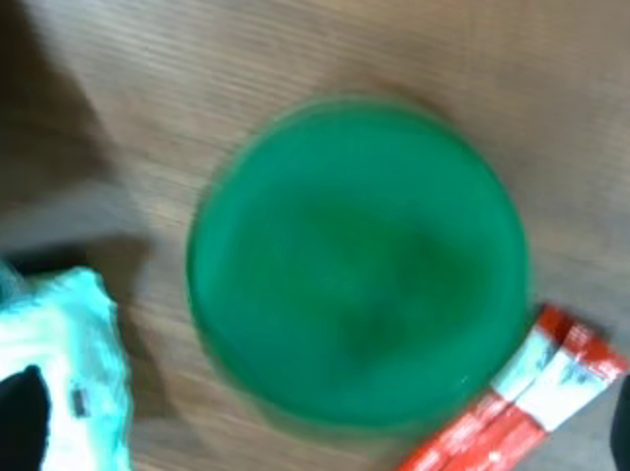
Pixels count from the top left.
How far forward of the tool tip is the red-and-white packet, along the tool axis? 93 millimeters.
In the photo, does the red-and-white packet appear to the left of the hand? (Y/N) N.
